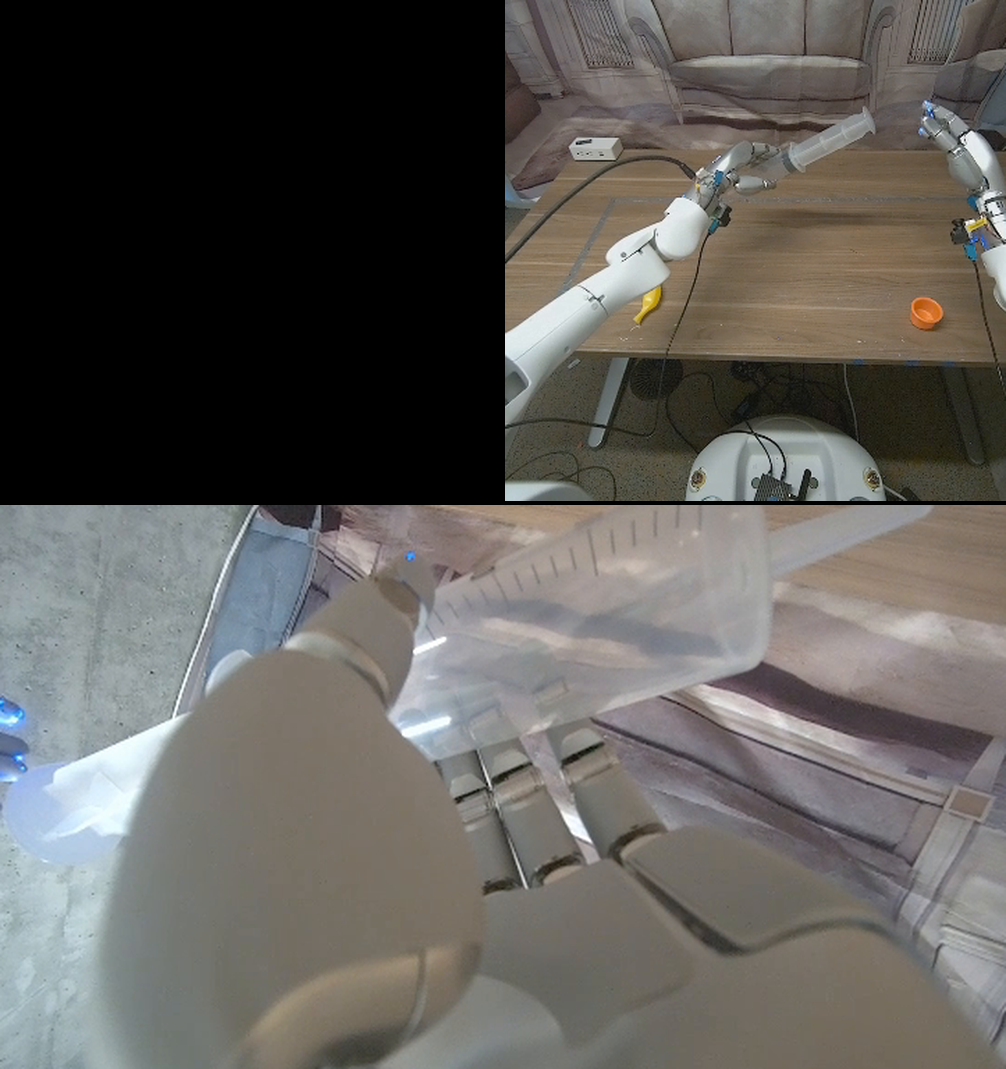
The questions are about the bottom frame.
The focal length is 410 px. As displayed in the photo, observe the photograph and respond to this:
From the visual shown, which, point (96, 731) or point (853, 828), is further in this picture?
point (96, 731)

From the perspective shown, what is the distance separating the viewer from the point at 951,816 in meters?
0.435

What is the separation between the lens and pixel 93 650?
651 mm

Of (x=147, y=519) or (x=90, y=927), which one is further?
(x=90, y=927)

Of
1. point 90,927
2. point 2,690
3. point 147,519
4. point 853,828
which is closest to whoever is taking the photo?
point 853,828

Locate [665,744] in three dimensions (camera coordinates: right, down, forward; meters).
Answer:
(0.176, -0.043, 0.474)

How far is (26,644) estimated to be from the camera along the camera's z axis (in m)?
0.580

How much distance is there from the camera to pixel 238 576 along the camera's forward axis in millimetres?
734

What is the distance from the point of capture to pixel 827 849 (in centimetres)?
45.0

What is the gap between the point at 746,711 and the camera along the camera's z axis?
46.5cm

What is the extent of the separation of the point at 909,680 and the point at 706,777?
19.1 cm

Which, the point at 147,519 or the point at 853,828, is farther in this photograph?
the point at 147,519

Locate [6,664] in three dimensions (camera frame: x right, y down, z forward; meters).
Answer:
(-0.768, -0.174, 0.569)

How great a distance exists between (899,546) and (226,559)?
96.1 centimetres

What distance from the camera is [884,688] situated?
1.441ft

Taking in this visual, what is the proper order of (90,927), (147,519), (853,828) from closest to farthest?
(853,828), (147,519), (90,927)

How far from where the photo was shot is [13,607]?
1.829 ft

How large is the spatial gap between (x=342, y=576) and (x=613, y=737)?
0.532 m

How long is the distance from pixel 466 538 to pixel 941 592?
48.9 centimetres

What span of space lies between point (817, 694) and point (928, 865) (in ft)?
0.596

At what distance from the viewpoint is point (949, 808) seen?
0.436 metres

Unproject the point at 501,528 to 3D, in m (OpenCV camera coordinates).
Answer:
(-0.004, -0.322, 0.565)

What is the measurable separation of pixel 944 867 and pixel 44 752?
1237 mm
